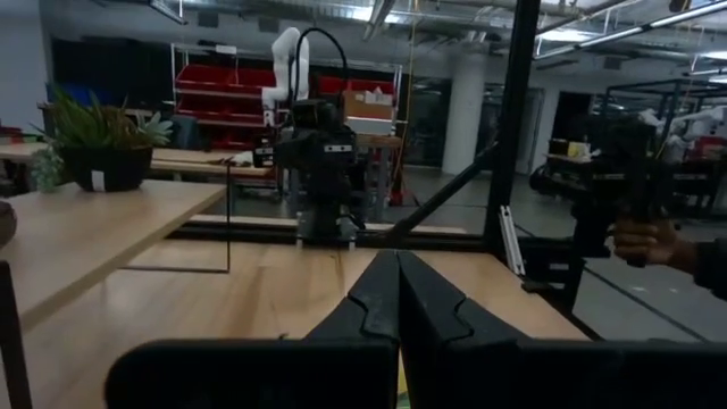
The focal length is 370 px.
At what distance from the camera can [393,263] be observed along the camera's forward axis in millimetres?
95

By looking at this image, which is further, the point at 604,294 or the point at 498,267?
the point at 604,294

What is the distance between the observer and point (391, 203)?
3893mm

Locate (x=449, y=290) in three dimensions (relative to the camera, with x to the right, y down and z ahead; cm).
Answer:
(1.8, 1.7, 7.8)

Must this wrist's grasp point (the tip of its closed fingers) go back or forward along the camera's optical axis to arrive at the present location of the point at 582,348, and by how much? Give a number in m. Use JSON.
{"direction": "back", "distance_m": 0.073}

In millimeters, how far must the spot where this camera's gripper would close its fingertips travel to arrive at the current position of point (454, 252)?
744

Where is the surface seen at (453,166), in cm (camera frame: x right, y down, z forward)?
(118.2, -56.7, 495.6)

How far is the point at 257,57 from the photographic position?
427.3 centimetres

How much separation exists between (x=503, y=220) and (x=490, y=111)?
14.665 feet

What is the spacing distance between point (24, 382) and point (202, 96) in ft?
13.18

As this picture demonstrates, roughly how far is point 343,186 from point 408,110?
386.5 cm

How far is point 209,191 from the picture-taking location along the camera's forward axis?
540 mm

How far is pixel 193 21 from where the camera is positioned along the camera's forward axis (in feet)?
14.12

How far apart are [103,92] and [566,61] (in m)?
5.45

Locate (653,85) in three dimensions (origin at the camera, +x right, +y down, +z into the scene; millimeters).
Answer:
(3503, -1494, 4430)

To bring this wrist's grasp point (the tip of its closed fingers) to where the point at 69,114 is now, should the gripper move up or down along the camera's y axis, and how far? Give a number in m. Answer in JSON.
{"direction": "up", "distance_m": 0.129}

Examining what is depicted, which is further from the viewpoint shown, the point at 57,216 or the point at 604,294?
the point at 604,294

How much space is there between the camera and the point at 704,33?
14.208 ft

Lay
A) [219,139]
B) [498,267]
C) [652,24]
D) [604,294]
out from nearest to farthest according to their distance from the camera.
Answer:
[498,267] → [604,294] → [219,139] → [652,24]

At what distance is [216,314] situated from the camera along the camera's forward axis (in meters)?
0.49

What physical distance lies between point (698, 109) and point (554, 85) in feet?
5.10

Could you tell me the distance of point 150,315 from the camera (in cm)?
48.0

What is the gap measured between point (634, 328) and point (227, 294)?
97.65 inches

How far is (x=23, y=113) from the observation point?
366.9 cm

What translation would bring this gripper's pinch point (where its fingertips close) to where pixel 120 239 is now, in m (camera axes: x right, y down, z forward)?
(-0.228, 0.008, 0.215)

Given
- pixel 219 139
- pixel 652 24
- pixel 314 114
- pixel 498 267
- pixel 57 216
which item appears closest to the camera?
pixel 57 216

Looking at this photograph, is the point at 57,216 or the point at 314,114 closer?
the point at 57,216
